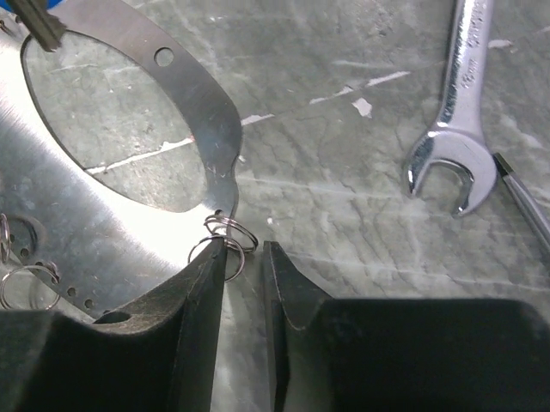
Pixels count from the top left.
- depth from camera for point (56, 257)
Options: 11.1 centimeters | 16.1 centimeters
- 16.1 centimeters
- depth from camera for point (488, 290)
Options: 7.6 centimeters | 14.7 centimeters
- 14.7 centimeters
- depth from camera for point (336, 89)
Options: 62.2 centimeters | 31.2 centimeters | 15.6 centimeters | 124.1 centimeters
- 15.6 centimeters
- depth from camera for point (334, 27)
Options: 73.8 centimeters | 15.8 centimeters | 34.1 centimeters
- 15.8 centimeters
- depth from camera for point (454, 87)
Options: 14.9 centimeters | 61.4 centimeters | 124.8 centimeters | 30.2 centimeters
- 14.9 centimeters
